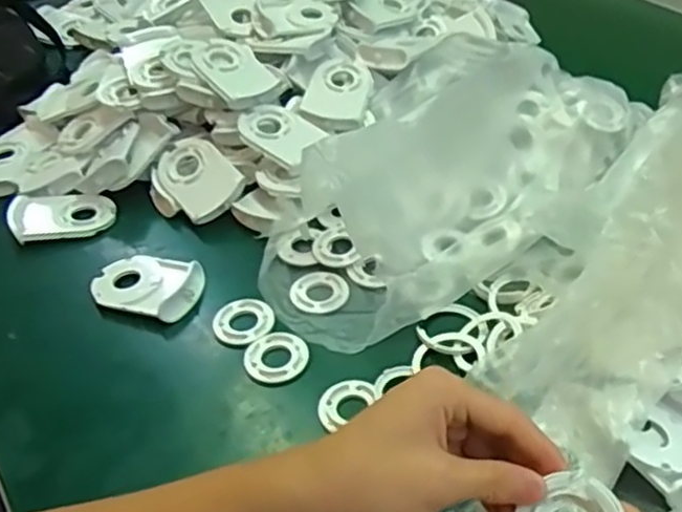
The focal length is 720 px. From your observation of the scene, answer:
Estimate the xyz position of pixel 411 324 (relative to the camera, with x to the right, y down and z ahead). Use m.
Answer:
(0.051, 0.050, 0.519)

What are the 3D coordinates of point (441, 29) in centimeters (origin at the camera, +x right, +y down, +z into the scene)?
(11.3, -25.3, 80.0)

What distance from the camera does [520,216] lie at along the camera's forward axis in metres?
0.573

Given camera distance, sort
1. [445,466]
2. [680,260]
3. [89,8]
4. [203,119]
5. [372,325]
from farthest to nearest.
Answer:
[89,8] > [203,119] > [372,325] > [680,260] > [445,466]

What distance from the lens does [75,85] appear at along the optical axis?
2.437 ft

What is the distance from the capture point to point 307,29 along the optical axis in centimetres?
71.2

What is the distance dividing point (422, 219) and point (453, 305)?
3.53 inches

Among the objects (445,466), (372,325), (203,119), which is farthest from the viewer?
(203,119)

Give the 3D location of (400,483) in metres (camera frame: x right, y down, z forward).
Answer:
(0.028, 0.106, 0.334)

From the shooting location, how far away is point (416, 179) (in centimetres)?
59.7

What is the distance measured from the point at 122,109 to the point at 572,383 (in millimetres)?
477

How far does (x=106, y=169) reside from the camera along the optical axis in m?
0.643

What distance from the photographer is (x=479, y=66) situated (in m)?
0.674

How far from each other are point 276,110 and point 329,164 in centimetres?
18.1

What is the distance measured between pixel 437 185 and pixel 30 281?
1.126 feet

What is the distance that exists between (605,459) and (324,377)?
189mm

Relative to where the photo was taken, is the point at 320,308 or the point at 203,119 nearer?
the point at 320,308

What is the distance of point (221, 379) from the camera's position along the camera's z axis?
0.502 meters

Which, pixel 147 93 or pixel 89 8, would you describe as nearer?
pixel 147 93

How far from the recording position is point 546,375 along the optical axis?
0.453m

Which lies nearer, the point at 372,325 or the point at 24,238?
the point at 372,325

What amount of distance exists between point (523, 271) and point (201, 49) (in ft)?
1.190

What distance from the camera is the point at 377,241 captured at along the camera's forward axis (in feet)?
1.887
